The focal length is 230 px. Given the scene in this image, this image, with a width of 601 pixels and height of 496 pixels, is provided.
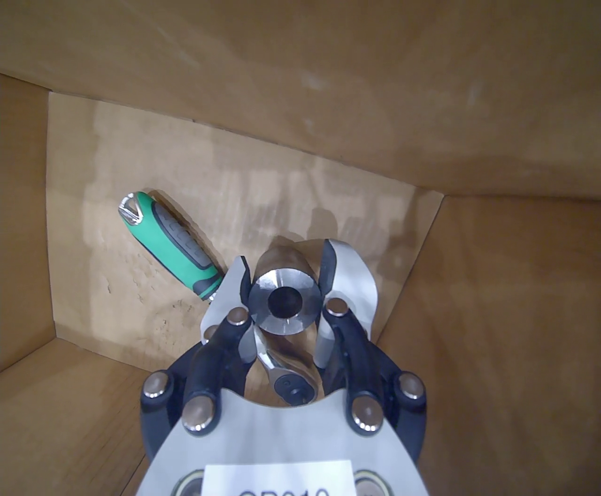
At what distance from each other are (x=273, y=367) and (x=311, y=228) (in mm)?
103

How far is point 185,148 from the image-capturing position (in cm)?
15.2

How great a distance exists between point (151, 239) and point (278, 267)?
0.301ft

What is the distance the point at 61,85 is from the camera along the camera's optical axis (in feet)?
0.403

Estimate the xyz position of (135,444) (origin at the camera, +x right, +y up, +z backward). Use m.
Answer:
(-0.112, -0.139, -0.149)

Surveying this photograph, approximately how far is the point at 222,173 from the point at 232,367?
12.5 centimetres

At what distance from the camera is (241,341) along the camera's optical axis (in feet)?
0.268

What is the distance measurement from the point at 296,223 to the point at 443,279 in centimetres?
10.0

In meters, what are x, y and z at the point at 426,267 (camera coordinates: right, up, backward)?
(0.090, -0.016, -0.155)

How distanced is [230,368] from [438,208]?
0.529ft

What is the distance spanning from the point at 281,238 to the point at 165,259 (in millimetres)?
78

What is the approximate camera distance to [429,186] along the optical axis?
5.66 inches

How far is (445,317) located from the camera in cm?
12.4

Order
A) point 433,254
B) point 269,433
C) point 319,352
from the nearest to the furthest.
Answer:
point 269,433 → point 319,352 → point 433,254

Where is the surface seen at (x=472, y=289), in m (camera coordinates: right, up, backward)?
(0.090, -0.023, -0.113)

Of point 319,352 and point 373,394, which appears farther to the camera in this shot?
point 319,352

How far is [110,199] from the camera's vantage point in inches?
6.46

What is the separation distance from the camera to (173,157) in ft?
0.506

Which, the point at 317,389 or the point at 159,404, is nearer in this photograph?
the point at 159,404

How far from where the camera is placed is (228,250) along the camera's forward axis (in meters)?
0.171

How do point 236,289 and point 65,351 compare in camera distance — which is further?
point 65,351

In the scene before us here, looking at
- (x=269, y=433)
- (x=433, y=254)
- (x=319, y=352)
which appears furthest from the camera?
(x=433, y=254)

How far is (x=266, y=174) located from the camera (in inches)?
6.09
